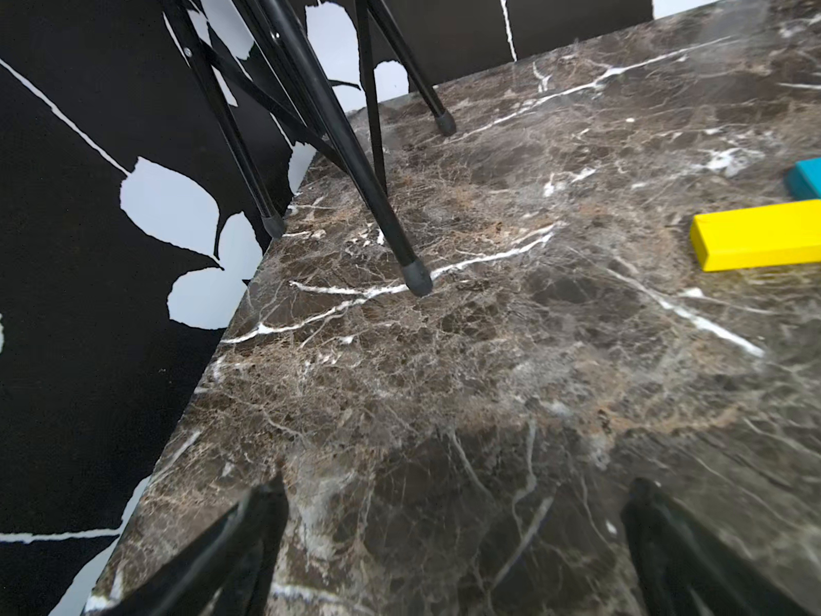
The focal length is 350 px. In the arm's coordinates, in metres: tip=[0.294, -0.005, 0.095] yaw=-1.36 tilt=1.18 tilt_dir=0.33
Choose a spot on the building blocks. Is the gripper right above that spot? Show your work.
Building blocks: at (769, 239)
Going straight down, the gripper lands at: (498, 538)
Error right in the picture ~ 0.160 m
Error up in the picture ~ 0.117 m
Picture right, in the arm's axes = (cos(yaw), sin(yaw)) = (cos(-1.36), sin(-1.36)) = (0.209, -0.978)
Picture up, in the arm's axes = (-sin(yaw), cos(yaw)) = (0.978, 0.209)
Move = error right * picture right + error up * picture up = 0.160 * (0.209, -0.978) + 0.117 * (0.978, 0.209) = (0.148, -0.132) m
Target = tip + move = (0.294, -0.005) + (0.148, -0.132) = (0.442, -0.137) m
Length of the move = sqrt(0.148**2 + (-0.132)**2) = 0.198 m
Lined up (within 0.02 m)? 0.198 >= 0.02, so no
